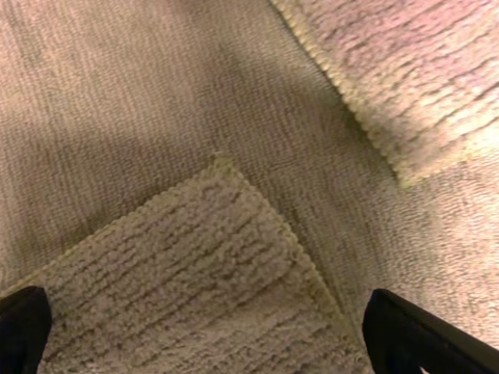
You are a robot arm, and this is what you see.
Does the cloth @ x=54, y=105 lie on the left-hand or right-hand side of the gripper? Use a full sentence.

For alignment with the cloth @ x=54, y=105, the direction of travel is left.

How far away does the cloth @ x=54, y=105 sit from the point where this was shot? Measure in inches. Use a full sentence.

Relative to the camera, the cloth @ x=54, y=105 sits at a depth of 4.3 in.

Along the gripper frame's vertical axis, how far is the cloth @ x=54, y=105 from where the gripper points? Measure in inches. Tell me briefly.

Go 1.9 in up.

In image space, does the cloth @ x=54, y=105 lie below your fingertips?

No.

